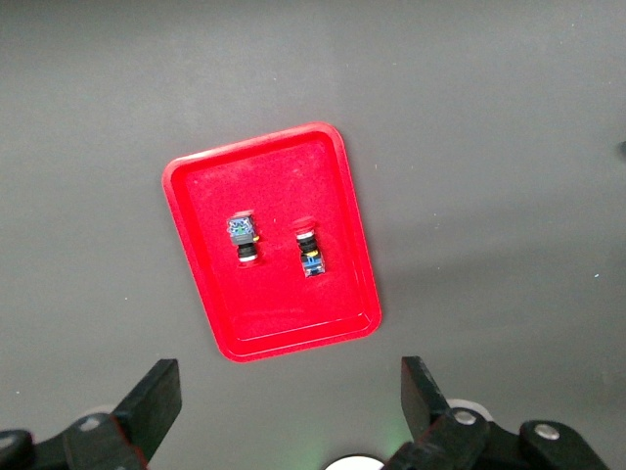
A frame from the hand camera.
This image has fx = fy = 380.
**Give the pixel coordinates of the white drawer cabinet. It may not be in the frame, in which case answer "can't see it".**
can't see it

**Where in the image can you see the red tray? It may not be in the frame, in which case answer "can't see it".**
(285, 176)

